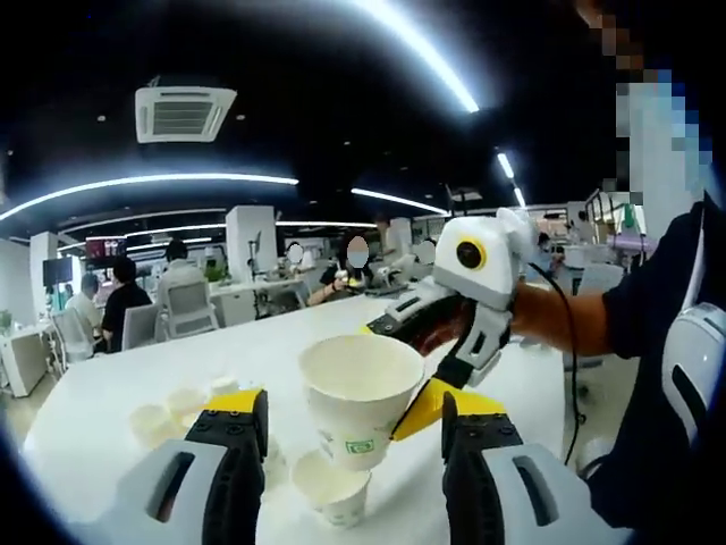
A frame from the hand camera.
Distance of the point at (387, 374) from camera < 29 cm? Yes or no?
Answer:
yes
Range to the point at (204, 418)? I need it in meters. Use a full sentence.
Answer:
The depth of the point at (204, 418) is 0.073 m.
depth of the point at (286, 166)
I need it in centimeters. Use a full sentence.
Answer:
From the lens, the point at (286, 166) is about 345.5 cm away.
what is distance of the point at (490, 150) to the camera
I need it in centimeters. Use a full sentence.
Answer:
Relative to the camera, the point at (490, 150) sits at a depth of 306.0 cm.
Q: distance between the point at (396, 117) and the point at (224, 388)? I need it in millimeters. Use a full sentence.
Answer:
distance from the point at (396, 117) to the point at (224, 388) is roughly 3122 mm
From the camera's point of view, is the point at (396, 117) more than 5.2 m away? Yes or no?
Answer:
no
